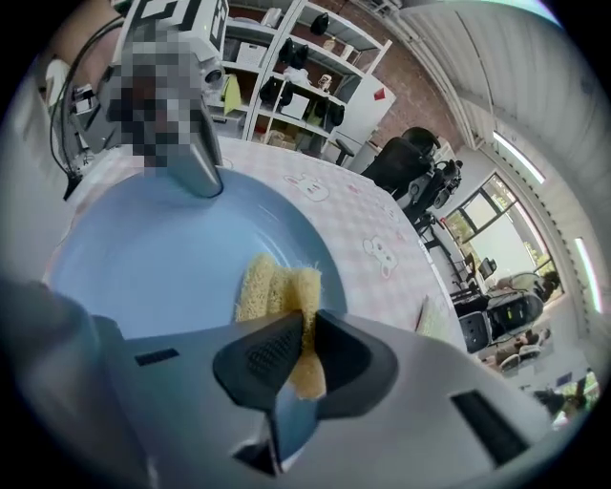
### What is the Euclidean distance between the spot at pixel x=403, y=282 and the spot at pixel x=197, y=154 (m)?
about 0.326 m

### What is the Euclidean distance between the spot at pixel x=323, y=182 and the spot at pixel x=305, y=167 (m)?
about 0.060 m

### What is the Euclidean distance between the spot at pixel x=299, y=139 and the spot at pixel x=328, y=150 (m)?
about 0.476 m

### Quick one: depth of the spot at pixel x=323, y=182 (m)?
about 0.301 m

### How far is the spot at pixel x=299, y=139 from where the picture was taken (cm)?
about 178.4 cm

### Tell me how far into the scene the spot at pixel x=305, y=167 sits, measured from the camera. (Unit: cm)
about 31.1 cm

